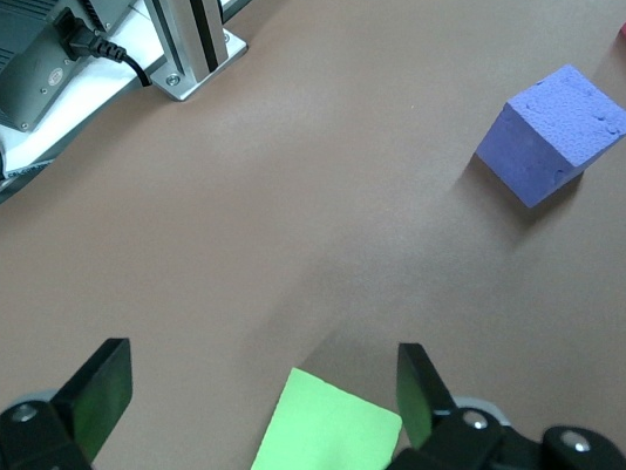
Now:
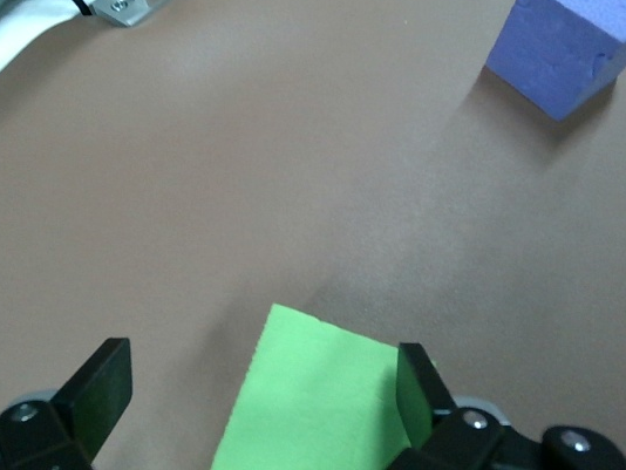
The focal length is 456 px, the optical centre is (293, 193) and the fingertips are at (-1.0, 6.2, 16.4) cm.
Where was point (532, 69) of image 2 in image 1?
[511, 166]
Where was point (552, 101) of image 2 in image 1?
[525, 193]
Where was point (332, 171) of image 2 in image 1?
[341, 241]
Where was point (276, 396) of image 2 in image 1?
[295, 456]
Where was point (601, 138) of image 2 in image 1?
[562, 226]
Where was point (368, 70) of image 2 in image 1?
[377, 151]
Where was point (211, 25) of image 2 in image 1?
[249, 101]
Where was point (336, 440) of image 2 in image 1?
out of view
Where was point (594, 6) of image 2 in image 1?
[558, 131]
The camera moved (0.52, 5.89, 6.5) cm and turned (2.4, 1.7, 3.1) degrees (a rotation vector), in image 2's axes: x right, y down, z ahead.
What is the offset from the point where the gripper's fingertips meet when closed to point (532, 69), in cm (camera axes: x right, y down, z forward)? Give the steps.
Same point in image 1: (511, 166)
Lens distortion: small
With the camera's turn undone = (511, 166) rotated by (-2.4, -1.7, -3.1) degrees = (493, 174)
Shift in y = 174 - 69 = 105 px
Pixels from centre = 174 - 193 = -19 px
Depth = (focal length × move down - pixels from centre × move ahead) / shift = (456 × 5.89 - (-19) × 6.5) / 105 = (2685.84 - (-123.5)) / 105 = 2809.34 / 105 = 26.8 cm
Right of the camera ≈ 14.2 cm
Down from the camera ≈ -7.4 cm
From the fingertips = (right, down, depth) - fingertips = (14.2, -7.4, 26.8) - (-1.0, 6.2, 16.4) = (15.2, -13.6, 10.4) cm
Is that point where the fingertips would close? no
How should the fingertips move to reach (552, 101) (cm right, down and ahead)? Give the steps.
Same point in image 1: (525, 193)
Lens distortion: small
With the camera's turn undone = (525, 193) rotated by (-2.4, -1.7, -3.1) degrees = (508, 200)
Shift in y = 200 - 101 = 99 px
Pixels from centre = 200 - 193 = 7 px
Depth = (focal length × move down - pixels from centre × move ahead) / shift = (456 × 5.89 - 7 × 6.5) / 99 = (2685.84 - 45.5) / 99 = 2640.34 / 99 = 26.7 cm
Right of the camera ≈ 15.4 cm
Down from the camera ≈ -5.5 cm
From the fingertips = (right, down, depth) - fingertips = (15.4, -5.5, 26.7) - (-1.0, 6.2, 16.4) = (16.4, -11.7, 10.3) cm
Is that point where the fingertips would close? no
